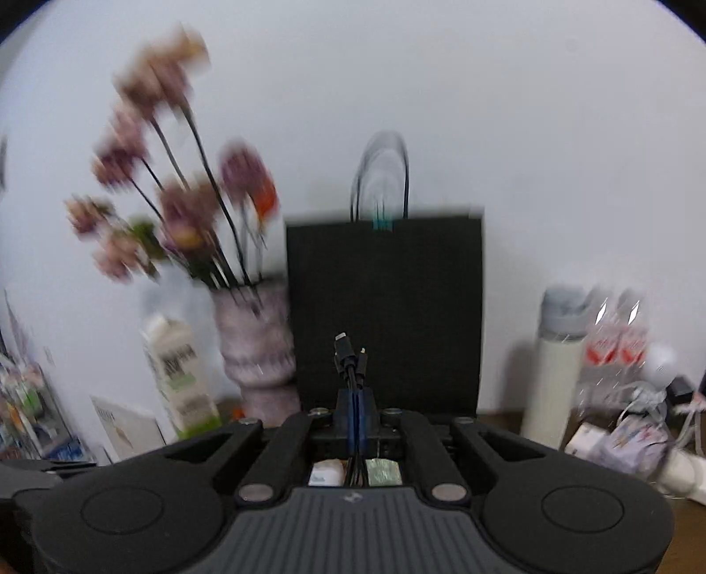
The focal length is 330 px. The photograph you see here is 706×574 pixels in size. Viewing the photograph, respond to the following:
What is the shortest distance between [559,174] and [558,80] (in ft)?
0.501

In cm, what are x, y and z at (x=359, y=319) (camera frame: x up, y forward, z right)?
(-0.3, 41.2, 0.6)

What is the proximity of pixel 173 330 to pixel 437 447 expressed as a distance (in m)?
0.427

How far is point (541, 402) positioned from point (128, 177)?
2.046 feet

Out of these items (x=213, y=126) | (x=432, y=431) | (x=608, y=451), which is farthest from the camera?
(x=213, y=126)

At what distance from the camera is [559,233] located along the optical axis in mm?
399

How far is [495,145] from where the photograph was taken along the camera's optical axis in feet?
1.255

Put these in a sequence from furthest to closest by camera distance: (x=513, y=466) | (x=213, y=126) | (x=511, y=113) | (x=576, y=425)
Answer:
(x=213, y=126) > (x=576, y=425) > (x=511, y=113) > (x=513, y=466)

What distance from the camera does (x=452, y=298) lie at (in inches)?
14.35

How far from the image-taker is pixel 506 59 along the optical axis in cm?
32.6

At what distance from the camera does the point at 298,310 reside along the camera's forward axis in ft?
1.405

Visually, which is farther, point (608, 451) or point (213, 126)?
point (213, 126)

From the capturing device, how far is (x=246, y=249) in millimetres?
398

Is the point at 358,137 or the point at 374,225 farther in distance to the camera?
the point at 358,137

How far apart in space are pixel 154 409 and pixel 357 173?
0.821 meters

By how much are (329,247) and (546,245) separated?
0.310 m

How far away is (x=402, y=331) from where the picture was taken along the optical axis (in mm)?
399

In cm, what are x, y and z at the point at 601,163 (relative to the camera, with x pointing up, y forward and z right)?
(22.7, 34.1, 36.3)

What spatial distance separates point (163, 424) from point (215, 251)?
0.691 meters

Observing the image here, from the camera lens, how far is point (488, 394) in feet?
1.673

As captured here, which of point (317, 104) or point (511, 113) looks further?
point (317, 104)

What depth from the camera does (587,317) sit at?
0.299 metres

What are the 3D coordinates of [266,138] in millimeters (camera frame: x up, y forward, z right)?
(286, 457, -142)
